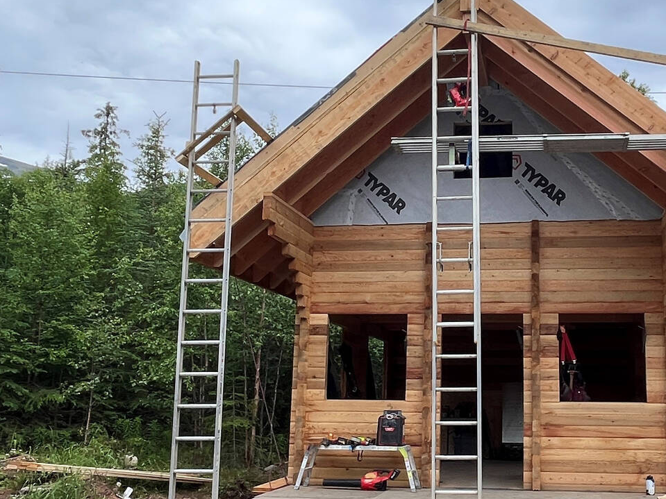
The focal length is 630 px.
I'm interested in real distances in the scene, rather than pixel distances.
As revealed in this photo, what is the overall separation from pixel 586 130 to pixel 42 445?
11.0 meters

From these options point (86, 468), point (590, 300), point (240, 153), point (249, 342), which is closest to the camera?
point (590, 300)

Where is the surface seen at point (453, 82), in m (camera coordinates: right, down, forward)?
(1.22, -1.63, 6.38)

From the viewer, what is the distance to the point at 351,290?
8248 mm

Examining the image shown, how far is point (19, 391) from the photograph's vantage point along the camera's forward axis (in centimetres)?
1324

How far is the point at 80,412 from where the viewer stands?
14.2m

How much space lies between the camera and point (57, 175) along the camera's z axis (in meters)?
22.0

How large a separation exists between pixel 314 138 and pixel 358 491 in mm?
4009

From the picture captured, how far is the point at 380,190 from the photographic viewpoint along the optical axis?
8.42 metres

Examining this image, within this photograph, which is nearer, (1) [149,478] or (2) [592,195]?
(2) [592,195]

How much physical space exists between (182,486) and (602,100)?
8.18 m

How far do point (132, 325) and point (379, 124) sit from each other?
25.7 feet

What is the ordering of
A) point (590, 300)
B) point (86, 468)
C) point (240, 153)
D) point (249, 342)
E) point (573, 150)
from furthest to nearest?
point (240, 153) > point (249, 342) > point (86, 468) > point (590, 300) > point (573, 150)

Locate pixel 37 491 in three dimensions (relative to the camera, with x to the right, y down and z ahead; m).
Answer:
(-3.15, 2.68, 7.41)

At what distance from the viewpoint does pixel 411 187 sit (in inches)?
325

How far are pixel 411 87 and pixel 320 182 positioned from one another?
1588 mm

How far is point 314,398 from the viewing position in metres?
8.00

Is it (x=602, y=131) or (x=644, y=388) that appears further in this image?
(x=644, y=388)

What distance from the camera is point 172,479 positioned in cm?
608

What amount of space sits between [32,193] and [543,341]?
1244cm

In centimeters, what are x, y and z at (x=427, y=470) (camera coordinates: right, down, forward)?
(122, 285, 782)

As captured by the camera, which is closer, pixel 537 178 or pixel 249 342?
pixel 537 178

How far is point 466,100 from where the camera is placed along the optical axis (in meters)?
7.26
